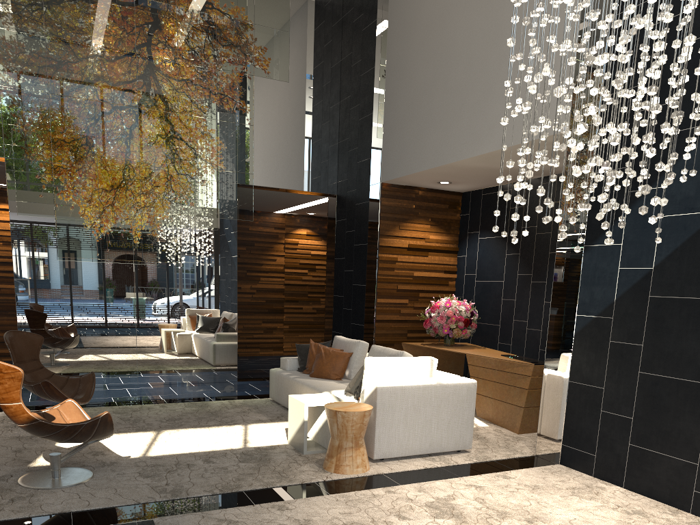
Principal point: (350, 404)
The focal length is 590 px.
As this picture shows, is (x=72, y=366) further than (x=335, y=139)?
No

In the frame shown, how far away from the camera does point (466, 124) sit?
6.06 m

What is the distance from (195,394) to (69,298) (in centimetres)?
202

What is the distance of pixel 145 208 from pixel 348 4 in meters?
4.26

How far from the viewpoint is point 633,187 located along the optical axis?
4368 millimetres

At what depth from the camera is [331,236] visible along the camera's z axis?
915 centimetres

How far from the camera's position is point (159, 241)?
23.2ft

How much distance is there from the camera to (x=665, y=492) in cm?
427

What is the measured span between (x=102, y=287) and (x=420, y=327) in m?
4.30

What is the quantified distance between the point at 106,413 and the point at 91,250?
341cm

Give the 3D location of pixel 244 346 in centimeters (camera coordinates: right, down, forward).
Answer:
(-210, -114, 1171)

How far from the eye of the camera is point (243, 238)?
11.3m

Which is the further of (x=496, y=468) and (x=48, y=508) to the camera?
(x=496, y=468)

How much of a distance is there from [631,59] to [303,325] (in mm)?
8465

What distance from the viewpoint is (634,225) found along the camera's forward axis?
438cm

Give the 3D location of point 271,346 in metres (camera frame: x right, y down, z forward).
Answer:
(-1.59, -1.16, 11.96)

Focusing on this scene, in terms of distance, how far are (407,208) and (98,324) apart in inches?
173

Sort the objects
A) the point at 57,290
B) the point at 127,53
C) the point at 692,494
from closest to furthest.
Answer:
the point at 692,494
the point at 127,53
the point at 57,290

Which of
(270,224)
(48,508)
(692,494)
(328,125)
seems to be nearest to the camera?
(48,508)

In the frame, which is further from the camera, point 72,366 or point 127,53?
point 72,366

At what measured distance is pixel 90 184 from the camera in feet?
21.7

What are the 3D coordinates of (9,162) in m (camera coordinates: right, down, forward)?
(-3.61, -2.56, 6.25)

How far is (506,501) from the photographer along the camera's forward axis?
421 centimetres
